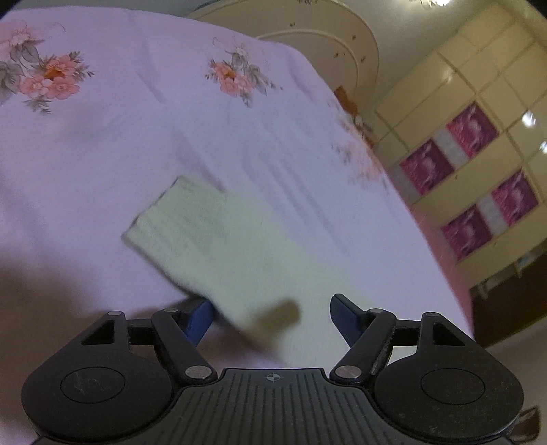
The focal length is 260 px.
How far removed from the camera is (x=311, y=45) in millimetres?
970

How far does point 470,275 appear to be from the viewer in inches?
80.88

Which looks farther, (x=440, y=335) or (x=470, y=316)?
(x=470, y=316)

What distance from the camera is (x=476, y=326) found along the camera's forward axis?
7.706 feet

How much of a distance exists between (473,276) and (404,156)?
142.2 cm

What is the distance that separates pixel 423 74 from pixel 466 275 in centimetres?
205.3

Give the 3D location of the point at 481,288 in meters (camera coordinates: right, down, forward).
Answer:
(2.306, 0.550, 2.166)

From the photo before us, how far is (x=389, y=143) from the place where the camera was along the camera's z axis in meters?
2.219

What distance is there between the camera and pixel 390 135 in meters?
2.178

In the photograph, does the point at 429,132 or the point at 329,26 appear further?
the point at 429,132

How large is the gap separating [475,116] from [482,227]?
106.3 cm

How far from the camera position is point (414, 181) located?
7.192ft

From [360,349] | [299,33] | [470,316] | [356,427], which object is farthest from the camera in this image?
[470,316]

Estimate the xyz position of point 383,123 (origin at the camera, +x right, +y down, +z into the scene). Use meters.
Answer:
(1.041, -1.141, 2.181)

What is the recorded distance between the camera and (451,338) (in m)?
0.073

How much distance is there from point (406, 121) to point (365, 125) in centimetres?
42.9

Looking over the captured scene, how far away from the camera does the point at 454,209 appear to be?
2019 millimetres

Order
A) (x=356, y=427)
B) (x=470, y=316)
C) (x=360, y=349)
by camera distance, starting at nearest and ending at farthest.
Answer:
(x=356, y=427)
(x=360, y=349)
(x=470, y=316)

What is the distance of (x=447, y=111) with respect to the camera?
178.0cm

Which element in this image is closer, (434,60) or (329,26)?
(329,26)

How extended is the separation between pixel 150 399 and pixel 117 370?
0.016 metres

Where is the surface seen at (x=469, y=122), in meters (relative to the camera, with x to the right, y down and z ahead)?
(1.777, -1.084, 1.682)

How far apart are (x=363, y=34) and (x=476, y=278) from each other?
7.926 feet
